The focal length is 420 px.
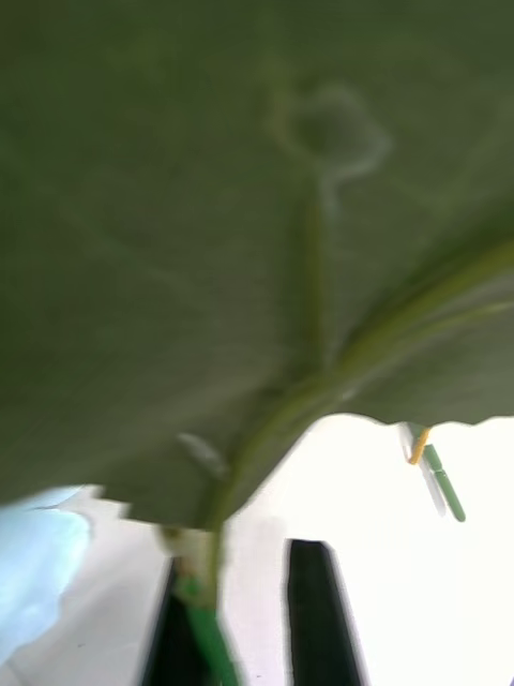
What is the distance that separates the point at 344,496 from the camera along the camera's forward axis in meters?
0.16

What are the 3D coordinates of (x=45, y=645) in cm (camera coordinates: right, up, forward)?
(-5.1, -7.3, 10.1)

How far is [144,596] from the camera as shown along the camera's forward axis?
0.376 feet

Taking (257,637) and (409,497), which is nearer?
(257,637)

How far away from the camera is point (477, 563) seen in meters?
0.22

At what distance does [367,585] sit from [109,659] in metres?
0.10

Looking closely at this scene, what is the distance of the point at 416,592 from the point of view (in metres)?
0.19

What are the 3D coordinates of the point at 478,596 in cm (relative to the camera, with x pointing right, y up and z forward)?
(11.8, -13.4, 22.0)

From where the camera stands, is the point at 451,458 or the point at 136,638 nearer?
the point at 136,638

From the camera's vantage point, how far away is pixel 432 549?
7.66 inches

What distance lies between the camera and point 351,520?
0.16m

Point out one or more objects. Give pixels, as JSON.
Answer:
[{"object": "broad green leaf", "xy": [214, 237]}, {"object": "green stem", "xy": [209, 627]}]

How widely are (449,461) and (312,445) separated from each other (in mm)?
92

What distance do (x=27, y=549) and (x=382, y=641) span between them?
153mm

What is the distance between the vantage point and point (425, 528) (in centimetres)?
19.1

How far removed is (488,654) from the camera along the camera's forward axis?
22.7 cm

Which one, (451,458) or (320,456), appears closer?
(320,456)

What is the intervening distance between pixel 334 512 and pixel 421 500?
0.06 metres
